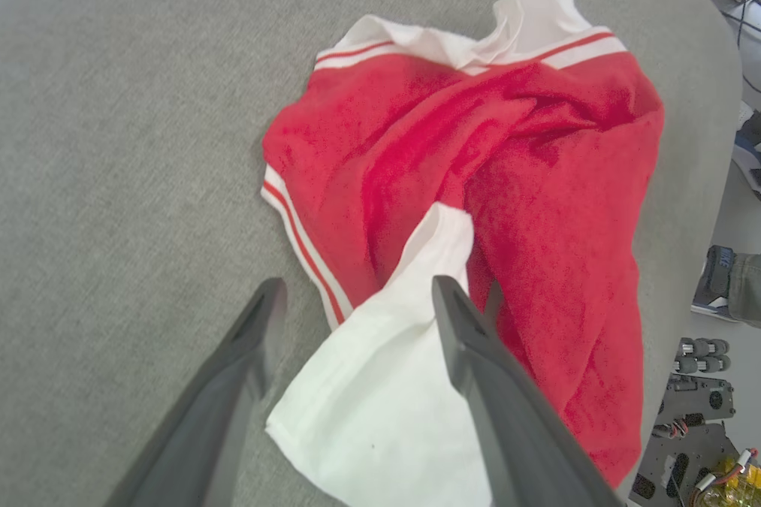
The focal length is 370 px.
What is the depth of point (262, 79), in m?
0.202
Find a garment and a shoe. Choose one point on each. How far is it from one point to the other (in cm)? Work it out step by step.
Garment: at (497, 126), depth ≈ 15.7 cm
Shoe: at (711, 294), depth ≈ 61.6 cm
Difference in the image plane ≈ 57.4 cm
Depth difference = 61.6 − 15.7 = 45.9 cm
Total distance = √(difference in the image plane² + depth difference²) = √(57.4² + 45.9²) = 73.5 cm
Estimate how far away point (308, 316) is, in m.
0.177
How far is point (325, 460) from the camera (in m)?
0.151
